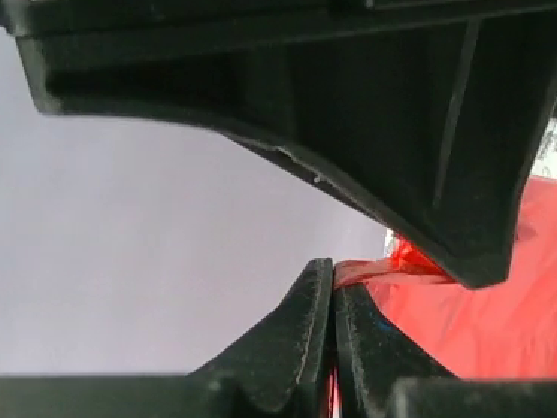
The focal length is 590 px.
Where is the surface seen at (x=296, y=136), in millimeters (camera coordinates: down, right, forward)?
(-13, 4, 110)

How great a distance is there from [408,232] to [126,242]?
45.8 centimetres

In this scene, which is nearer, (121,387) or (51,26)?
(121,387)

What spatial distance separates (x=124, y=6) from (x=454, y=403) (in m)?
0.072

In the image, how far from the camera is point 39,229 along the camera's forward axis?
531 mm

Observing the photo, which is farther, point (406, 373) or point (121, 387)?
point (406, 373)

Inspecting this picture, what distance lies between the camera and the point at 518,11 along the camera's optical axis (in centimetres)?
10.1

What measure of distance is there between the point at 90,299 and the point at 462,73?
0.492m

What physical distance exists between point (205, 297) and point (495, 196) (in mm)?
477

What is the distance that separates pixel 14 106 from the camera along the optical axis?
0.522 metres

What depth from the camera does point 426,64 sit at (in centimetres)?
11.5

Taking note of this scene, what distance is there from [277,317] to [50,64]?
5.4cm

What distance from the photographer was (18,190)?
0.524 m

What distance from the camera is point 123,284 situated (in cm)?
55.8

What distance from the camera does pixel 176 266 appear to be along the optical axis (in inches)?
22.74

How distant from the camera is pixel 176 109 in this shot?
9.6 centimetres

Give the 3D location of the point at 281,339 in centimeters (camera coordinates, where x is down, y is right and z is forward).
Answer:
(2.1, 0.1, 9.3)

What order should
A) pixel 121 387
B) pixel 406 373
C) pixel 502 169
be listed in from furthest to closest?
pixel 502 169 → pixel 406 373 → pixel 121 387

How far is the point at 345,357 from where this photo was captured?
8.6cm

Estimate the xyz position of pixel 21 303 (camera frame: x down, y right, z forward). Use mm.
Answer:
(81, -219, 526)

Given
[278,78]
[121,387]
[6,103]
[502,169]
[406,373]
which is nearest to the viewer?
[121,387]

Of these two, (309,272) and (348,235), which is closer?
(309,272)

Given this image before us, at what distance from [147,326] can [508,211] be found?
1.562 feet
